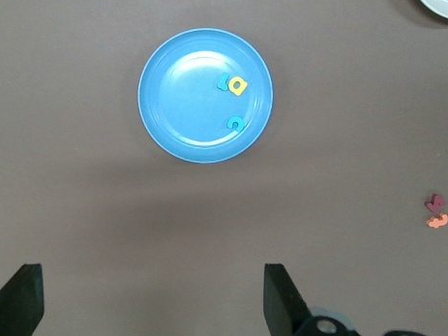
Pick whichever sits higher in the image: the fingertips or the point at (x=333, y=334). The fingertips.
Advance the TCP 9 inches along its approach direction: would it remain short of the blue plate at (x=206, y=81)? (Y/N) Y.
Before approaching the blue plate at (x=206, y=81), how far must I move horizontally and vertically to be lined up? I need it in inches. Right 2.1 inches, then up 3.9 inches.
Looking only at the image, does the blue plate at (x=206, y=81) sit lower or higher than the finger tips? Higher.
